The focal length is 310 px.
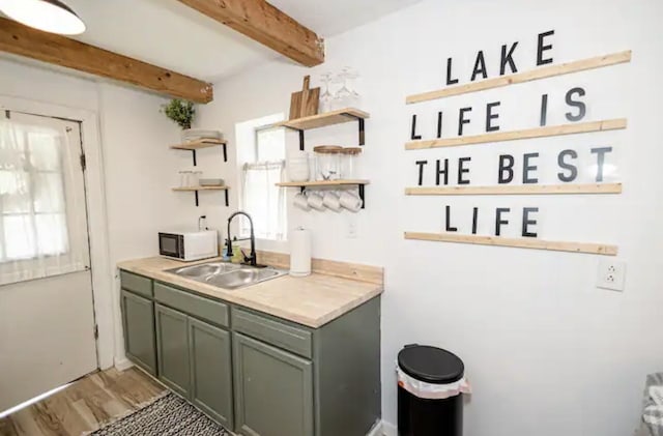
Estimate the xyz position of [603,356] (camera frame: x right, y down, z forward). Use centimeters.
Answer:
(119, 61, 136)

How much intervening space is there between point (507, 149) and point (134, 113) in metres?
3.01

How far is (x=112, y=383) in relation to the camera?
2.55m

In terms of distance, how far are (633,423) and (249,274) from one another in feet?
7.40

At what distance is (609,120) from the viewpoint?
1.29 m

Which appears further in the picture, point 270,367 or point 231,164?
point 231,164

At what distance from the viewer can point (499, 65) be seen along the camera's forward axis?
1.53 metres

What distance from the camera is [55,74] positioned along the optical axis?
2416mm

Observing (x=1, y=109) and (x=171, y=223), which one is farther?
(x=171, y=223)

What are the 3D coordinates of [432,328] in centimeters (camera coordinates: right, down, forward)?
(58, 63, 179)

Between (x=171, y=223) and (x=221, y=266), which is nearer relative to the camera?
(x=221, y=266)

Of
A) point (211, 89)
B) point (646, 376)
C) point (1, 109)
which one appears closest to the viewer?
point (646, 376)

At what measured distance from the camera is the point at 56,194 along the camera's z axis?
2398 mm

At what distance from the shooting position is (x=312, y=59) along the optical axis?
2064 mm

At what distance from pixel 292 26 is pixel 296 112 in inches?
20.2

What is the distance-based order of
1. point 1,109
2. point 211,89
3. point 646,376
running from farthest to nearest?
point 211,89 > point 1,109 > point 646,376

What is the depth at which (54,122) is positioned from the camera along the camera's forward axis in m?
2.39

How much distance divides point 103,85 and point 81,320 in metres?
1.97

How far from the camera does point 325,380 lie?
59.7 inches

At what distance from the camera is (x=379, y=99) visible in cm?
190

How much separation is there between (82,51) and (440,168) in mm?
2494

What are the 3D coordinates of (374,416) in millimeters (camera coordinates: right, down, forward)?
(265, 1226, 1924)

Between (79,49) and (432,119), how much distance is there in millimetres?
2381
